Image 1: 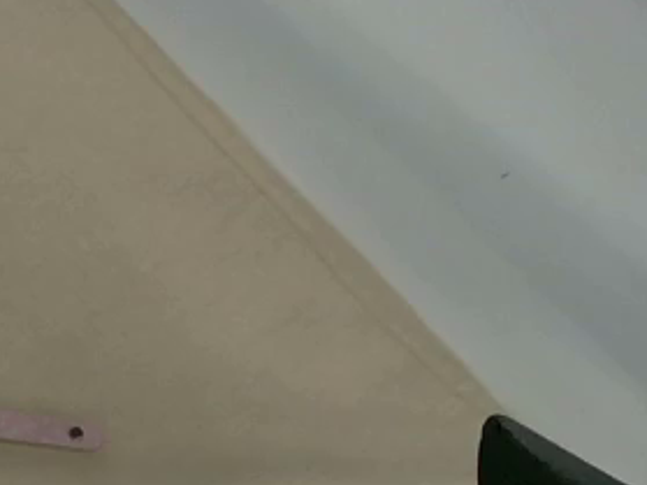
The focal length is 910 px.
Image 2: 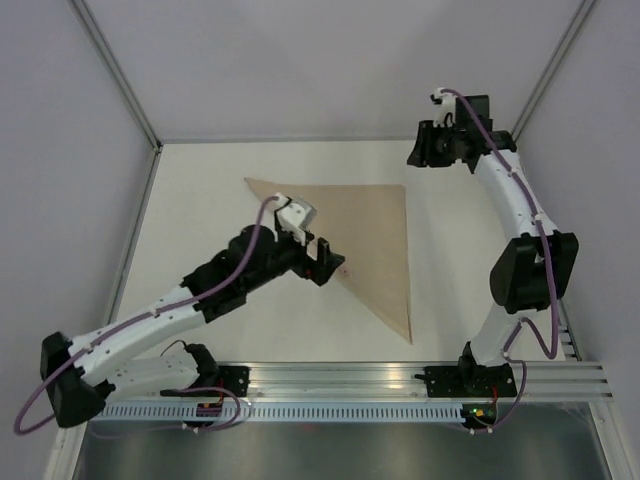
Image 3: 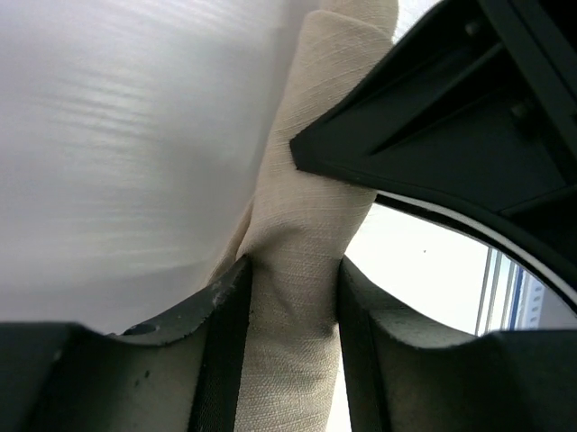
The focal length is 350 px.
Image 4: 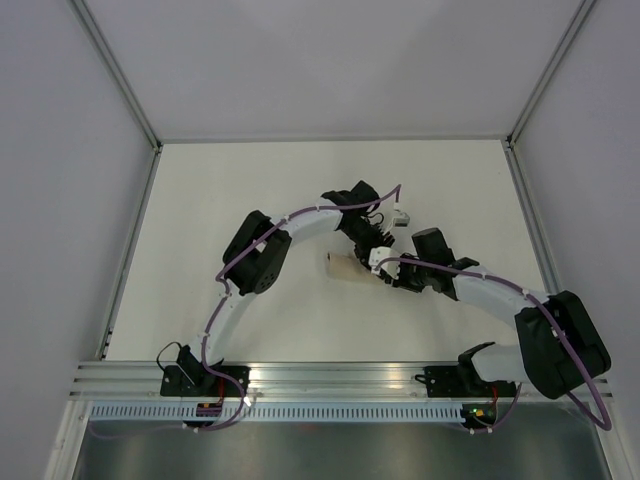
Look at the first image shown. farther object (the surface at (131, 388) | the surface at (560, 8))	surface at (560, 8)
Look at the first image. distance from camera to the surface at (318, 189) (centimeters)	47.0
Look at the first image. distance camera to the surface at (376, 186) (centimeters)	48.1
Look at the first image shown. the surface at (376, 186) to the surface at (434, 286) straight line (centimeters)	6.1
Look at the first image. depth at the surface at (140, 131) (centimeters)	45.4
